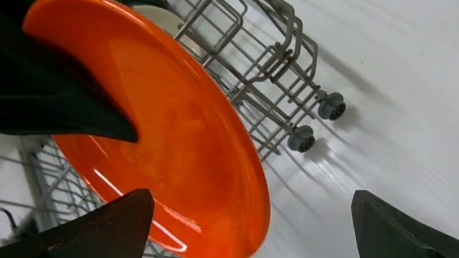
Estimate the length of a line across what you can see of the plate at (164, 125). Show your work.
True size ~ 14.2 cm
Edge pixels: (37, 0), (253, 252)
Apparent size = sqrt((253 - 37)**2 + (252 - 0)**2) = 332 px
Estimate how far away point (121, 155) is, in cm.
21.3
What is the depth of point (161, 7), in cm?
55.6
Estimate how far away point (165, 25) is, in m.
0.512
